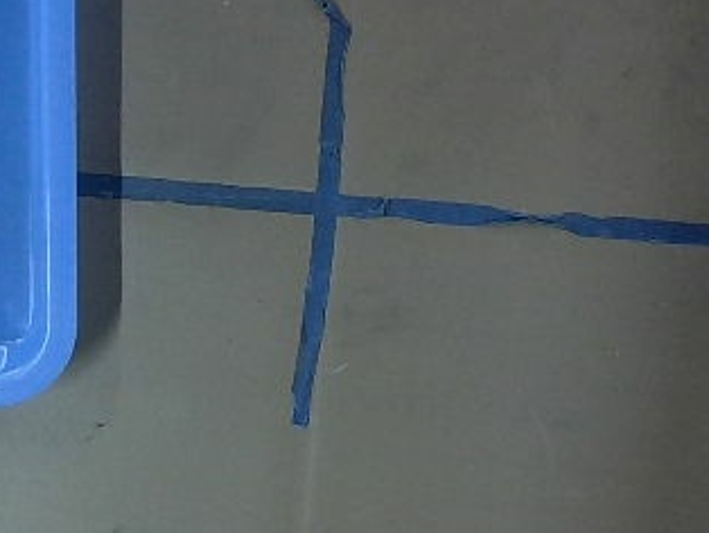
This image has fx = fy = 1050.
Operator: Tell me how far into the scene the tray at x=66, y=134 sits, measured from the camera. I need it in inches. Tell me briefly.
Robot: About 16.8 in.
Operator: What is the depth value of pixel x=186, y=414? I need it in inches. Tell me briefly.
Robot: Somewhere near 18.7 in.
Operator: Pixel x=382, y=154 is how far from the camera? I need it in inches. Tell me briefly.
Robot: Close to 18.5 in.
Operator: What's the camera depth reading for pixel x=292, y=441? I need it in inches. Tell me briefly.
Robot: I'd estimate 18.9 in.
Operator: What distance separates the tray at x=66, y=134 from pixel x=495, y=308? I need it in inches. Tell me briefly.
Robot: Approximately 8.0 in.
Operator: In this picture, how far from the camera is pixel x=649, y=482? I need it in inches. Tell me briefly.
Robot: About 19.5 in.
Operator: Judging from the image, how far is pixel x=292, y=441 from pixel x=186, y=414? I need it in inches. Tell me briefly.
Robot: Just about 2.0 in.
Operator: Camera distance of pixel x=585, y=226? I need it in inches. Tell me briefly.
Robot: I'd estimate 19.0 in.
